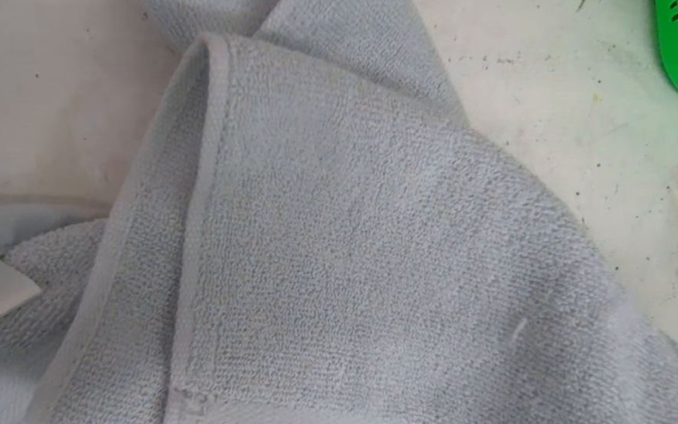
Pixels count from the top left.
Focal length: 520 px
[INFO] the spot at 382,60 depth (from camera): 0.193 m
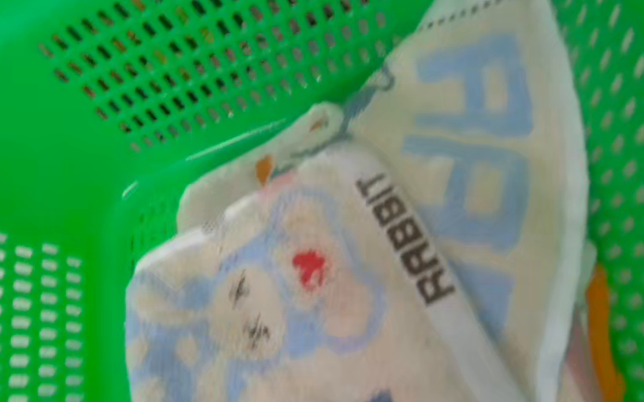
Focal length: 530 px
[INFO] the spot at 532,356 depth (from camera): 0.149 m
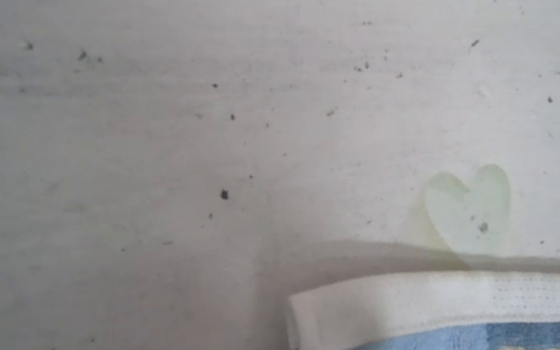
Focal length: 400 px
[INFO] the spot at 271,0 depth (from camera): 0.109 m
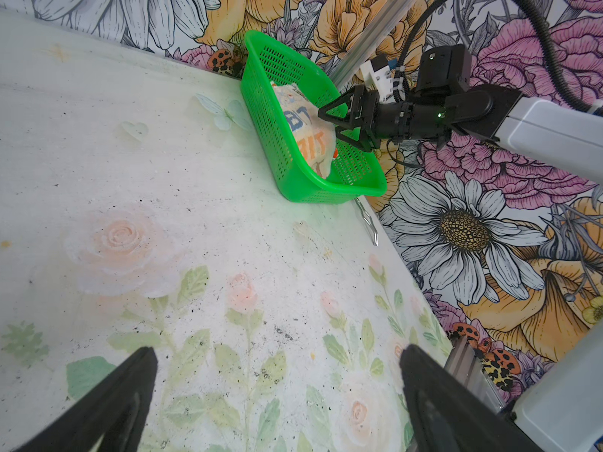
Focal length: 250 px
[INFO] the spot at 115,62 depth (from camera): 0.363 m
